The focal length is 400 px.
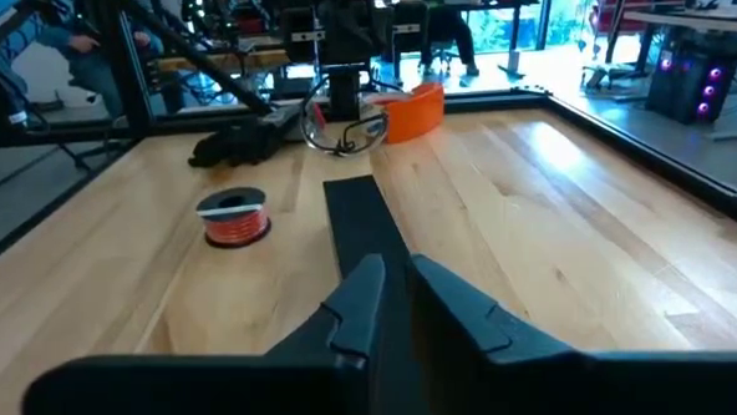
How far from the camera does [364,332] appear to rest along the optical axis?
0.065 m

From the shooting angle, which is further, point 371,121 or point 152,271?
point 371,121

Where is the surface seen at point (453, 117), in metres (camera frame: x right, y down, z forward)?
(0.158, -0.166, 0.750)

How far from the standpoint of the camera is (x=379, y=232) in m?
0.389

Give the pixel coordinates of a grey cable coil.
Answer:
(347, 137)

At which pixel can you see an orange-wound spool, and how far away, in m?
(232,217), 0.387 m

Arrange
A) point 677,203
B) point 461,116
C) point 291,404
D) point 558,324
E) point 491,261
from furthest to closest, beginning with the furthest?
1. point 461,116
2. point 677,203
3. point 491,261
4. point 558,324
5. point 291,404

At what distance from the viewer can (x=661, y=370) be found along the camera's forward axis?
0.115 ft

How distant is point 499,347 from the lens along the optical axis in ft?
0.198

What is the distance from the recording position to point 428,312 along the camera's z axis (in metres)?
0.084

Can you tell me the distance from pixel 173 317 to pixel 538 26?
147.93 inches

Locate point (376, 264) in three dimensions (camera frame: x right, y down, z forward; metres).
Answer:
(0.002, 0.014, 0.097)

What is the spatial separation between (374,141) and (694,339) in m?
0.438

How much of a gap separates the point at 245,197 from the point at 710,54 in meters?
3.249

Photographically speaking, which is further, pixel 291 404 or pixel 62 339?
pixel 62 339

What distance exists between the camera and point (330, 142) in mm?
604

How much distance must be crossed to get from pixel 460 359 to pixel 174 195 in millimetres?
523

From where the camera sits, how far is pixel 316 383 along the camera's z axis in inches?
1.35

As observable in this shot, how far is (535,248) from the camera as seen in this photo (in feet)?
1.245
